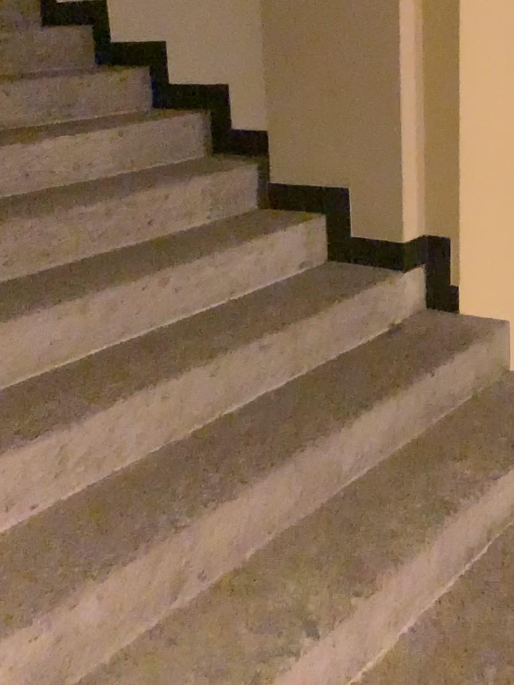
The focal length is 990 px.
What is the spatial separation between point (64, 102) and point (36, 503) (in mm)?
1748

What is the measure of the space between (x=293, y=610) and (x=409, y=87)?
1.64 meters

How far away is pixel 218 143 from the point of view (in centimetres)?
354

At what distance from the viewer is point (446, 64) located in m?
2.95

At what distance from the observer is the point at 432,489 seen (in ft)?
7.99

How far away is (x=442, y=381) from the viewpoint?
9.14 feet

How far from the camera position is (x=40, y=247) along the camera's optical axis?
9.02ft

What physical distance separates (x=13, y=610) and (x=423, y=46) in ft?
6.66

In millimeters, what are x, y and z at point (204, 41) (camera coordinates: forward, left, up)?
(3546, 195, 1095)

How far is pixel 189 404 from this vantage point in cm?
243

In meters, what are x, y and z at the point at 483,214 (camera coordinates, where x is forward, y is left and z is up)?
(3.25, -0.75, 0.43)

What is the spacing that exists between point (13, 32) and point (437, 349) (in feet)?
7.04

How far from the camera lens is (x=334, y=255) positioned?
10.6ft

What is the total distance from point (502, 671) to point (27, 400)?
1.16 meters

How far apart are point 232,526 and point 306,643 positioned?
324mm

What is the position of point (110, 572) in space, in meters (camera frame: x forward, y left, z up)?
(1.91, 0.27, -0.42)

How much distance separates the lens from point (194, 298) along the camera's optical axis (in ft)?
9.26

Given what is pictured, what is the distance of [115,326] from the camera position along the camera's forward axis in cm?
259
